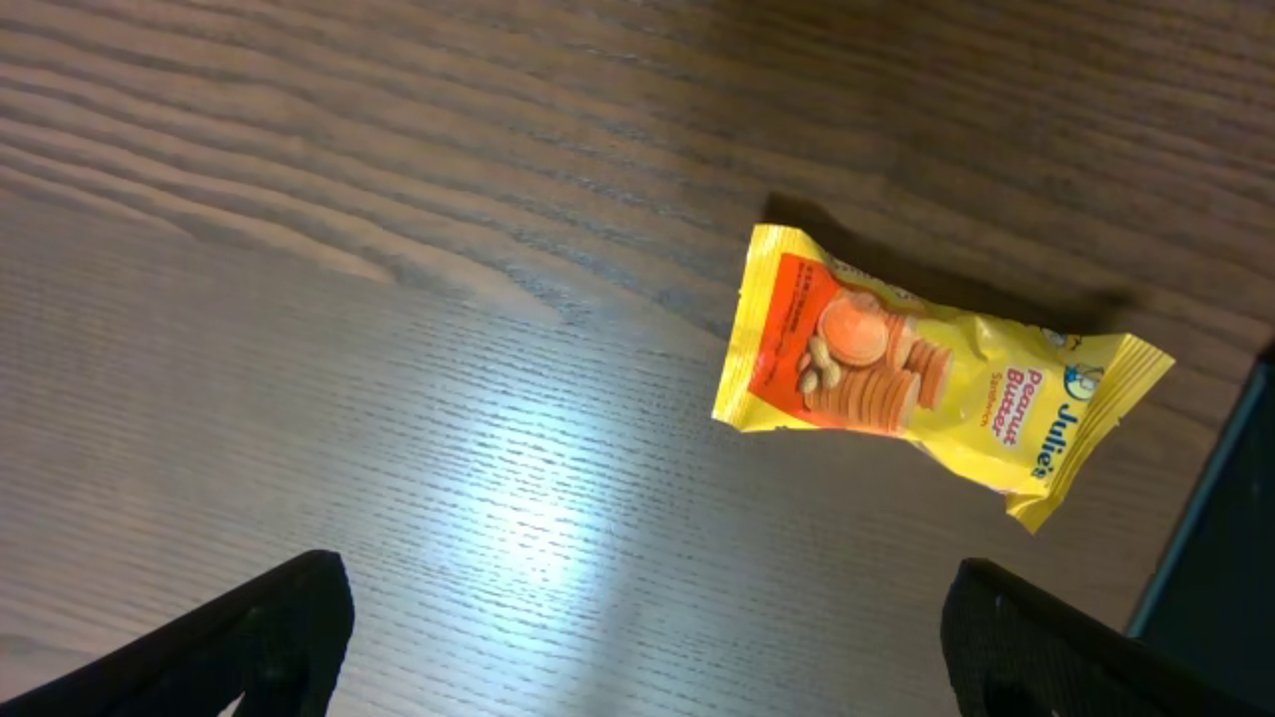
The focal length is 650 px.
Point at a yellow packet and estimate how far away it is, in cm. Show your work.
Location: (861, 359)
Edges: (735, 323), (1099, 439)
Size in the image = √((1099 - 735)² + (439 - 323)²) = 382 px
True size ≈ 11.3 cm
Distance = focal length · true size / size in the image = 650 · 11.3 / 382 = 19.2 cm
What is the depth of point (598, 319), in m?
0.222
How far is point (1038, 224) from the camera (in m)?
0.202
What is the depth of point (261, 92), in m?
0.213
